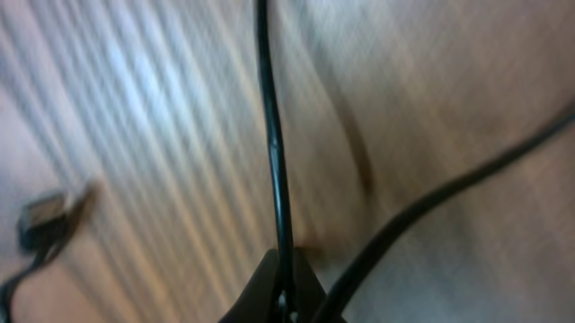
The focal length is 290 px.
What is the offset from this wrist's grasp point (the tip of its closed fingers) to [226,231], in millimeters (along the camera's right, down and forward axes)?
(-20, -10, 6)

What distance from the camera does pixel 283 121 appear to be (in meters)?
0.09

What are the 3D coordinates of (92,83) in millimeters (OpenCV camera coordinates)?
(-68, -27, 100)

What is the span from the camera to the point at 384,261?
9.2cm

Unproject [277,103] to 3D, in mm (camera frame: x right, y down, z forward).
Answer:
(-3, -18, 87)

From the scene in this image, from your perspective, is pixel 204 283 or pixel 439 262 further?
pixel 204 283

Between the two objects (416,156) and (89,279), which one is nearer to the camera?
(416,156)

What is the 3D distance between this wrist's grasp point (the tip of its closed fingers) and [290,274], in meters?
0.01

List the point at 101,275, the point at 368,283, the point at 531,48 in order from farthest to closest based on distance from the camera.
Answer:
the point at 101,275 > the point at 368,283 > the point at 531,48

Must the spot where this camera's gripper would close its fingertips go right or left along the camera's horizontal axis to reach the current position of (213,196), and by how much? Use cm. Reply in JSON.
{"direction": "left", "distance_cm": 2.5}

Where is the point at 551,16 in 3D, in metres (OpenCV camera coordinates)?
(0.063, -0.035, 0.069)

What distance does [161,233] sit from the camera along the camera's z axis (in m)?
0.11

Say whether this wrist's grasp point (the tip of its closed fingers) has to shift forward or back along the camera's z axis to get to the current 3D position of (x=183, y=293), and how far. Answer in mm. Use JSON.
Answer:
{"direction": "forward", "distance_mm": 17}

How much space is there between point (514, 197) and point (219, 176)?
87mm

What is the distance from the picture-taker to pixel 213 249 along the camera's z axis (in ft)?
0.34

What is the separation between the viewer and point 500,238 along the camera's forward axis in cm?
8.3

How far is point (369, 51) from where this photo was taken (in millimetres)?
79

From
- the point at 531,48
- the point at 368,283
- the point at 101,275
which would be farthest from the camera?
the point at 101,275

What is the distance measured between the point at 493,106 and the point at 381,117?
2.8 cm

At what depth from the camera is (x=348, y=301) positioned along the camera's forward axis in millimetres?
97

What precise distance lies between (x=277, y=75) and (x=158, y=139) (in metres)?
0.05

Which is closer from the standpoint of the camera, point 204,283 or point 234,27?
point 234,27

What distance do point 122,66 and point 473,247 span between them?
0.12m

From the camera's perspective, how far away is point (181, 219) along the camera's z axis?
105 millimetres

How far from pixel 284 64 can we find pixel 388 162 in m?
0.04

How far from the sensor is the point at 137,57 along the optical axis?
0.308 ft
